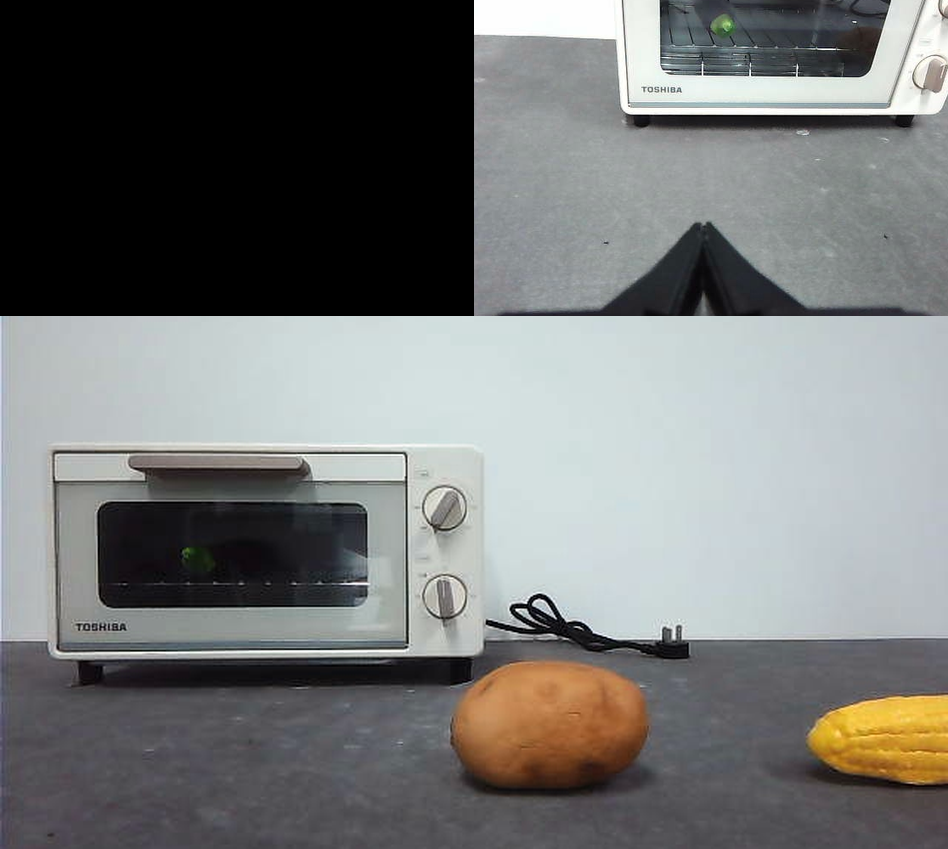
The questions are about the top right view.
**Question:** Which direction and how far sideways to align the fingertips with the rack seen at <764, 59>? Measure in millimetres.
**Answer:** 63 mm to the right

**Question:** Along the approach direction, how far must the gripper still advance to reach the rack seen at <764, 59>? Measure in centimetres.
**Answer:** 29.2 cm

